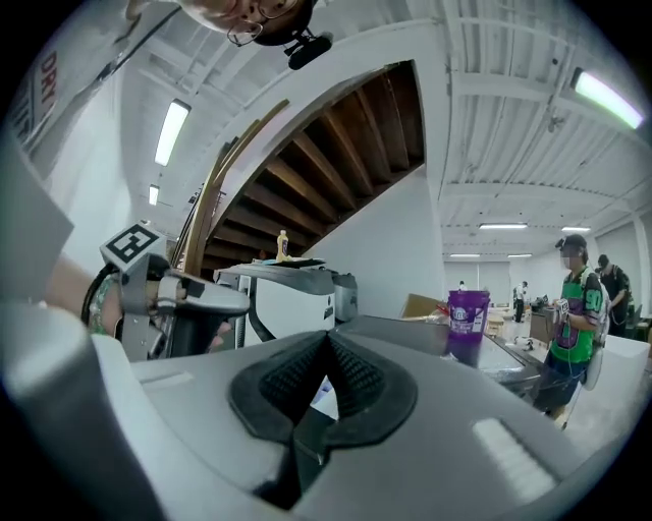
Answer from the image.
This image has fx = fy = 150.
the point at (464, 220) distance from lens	2760 millimeters
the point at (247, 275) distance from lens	679 millimeters
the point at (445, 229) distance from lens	3296 millimeters
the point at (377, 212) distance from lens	1754 millimeters
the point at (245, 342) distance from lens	602 millimeters
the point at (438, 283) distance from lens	1364 millimeters
